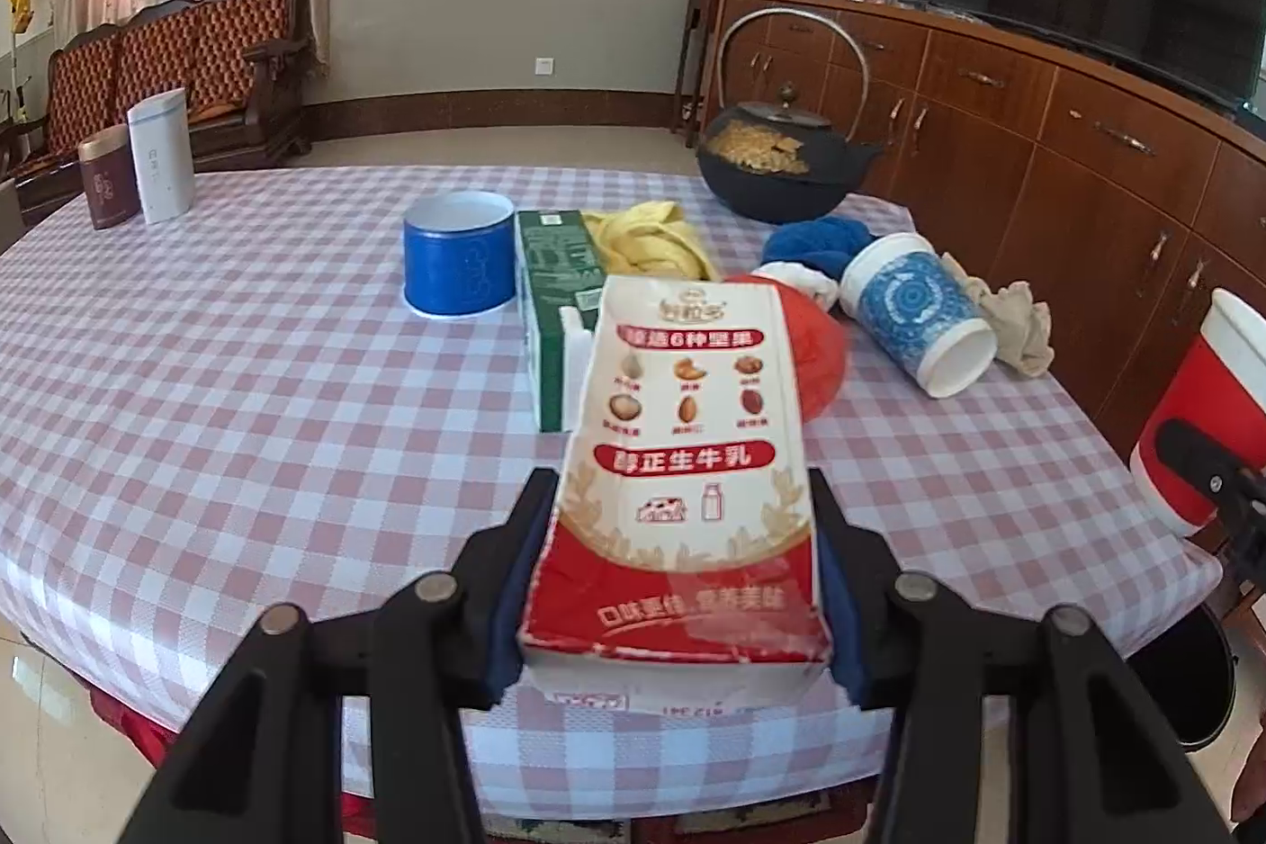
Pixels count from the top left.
(1) Can you tell me whether the red-and-white carton seen at (x=676, y=579) or the blue cup seen at (x=455, y=233) is closer to the camera?
[A] the red-and-white carton [B] the blue cup
Solution: A
(2) checking depth order, the green carton seen at (x=561, y=278) or the long wooden sideboard nearer the camera?
[A] the green carton [B] the long wooden sideboard
Solution: A
(3) gripper aperture needed for the red-and-white carton seen at (x=676, y=579)?
[A] 0.02 m [B] 0.03 m [C] 0.05 m [D] 0.08 m
Solution: C
